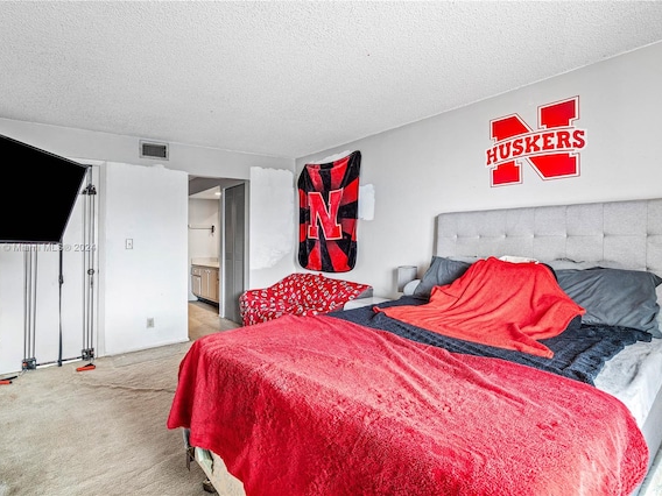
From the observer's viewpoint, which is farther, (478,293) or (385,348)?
(478,293)

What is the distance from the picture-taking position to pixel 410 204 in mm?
3561

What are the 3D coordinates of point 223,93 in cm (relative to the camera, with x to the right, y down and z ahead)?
(-87, -125, 280)

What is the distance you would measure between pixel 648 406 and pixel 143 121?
4093 mm

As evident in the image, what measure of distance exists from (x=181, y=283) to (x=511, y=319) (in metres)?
3.57

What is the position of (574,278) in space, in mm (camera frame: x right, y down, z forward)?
(1477, 188, 2193)

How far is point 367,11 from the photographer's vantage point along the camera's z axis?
70.9 inches

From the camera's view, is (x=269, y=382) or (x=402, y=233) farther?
(x=402, y=233)

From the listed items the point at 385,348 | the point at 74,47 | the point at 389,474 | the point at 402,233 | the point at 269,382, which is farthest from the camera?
the point at 402,233

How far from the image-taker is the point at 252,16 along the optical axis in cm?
183

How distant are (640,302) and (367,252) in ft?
8.06

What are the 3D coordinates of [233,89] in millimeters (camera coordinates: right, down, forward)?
(-763, -1242, 2715)

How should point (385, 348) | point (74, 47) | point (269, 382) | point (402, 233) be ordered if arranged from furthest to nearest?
point (402, 233) > point (74, 47) > point (385, 348) > point (269, 382)

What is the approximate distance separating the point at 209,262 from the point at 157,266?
2.58m

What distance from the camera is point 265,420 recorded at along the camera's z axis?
1225mm

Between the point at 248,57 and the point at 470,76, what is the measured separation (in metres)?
1.55

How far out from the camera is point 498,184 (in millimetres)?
2876

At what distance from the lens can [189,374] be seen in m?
1.77

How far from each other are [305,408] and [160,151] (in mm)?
3872

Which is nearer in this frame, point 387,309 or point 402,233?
point 387,309

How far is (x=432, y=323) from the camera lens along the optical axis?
213cm

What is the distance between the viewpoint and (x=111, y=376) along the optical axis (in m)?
3.16

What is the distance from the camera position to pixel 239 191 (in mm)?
5047
